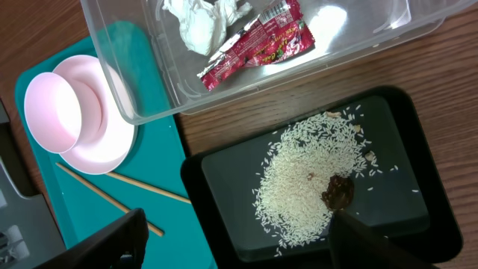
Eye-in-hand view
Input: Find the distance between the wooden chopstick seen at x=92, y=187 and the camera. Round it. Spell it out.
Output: Forty-two centimetres.
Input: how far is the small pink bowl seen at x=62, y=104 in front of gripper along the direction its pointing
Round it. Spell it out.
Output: Thirty-one centimetres.
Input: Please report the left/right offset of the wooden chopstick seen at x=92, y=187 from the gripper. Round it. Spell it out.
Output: Left twenty-five centimetres.
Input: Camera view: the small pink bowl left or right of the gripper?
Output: Left.
